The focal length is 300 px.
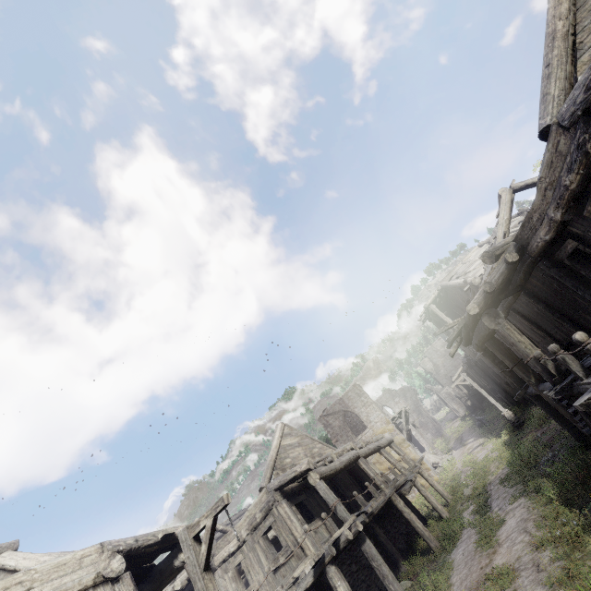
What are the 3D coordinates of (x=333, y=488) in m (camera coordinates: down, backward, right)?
(10.27, -15.69, 2.03)

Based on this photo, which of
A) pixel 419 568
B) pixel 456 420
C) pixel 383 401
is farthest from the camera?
pixel 383 401

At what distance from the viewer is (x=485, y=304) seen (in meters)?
8.46

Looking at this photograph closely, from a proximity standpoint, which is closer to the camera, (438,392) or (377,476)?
(377,476)

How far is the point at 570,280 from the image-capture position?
766cm

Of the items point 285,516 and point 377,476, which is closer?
point 285,516

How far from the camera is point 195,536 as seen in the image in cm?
640

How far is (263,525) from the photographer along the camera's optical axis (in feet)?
41.2

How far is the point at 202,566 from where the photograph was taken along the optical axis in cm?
605

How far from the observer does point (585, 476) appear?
766 cm

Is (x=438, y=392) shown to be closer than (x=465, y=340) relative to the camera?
No

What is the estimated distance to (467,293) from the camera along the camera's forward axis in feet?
74.5

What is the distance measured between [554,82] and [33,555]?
1652 cm

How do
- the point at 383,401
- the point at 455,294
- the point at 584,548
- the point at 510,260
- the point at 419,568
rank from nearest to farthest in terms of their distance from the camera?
1. the point at 584,548
2. the point at 510,260
3. the point at 419,568
4. the point at 455,294
5. the point at 383,401

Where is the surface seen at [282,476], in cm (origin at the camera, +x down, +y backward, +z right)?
(791, -1288, -58)

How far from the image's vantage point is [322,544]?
12055 millimetres

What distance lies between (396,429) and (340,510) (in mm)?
20925

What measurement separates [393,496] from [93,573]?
41.1ft

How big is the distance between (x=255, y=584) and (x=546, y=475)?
470 inches

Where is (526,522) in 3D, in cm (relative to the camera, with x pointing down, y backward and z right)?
(617, -805, 630)

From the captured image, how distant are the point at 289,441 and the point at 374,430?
1641 cm

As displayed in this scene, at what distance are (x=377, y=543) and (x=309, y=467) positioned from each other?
6.00 m

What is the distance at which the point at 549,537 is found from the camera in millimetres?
6527
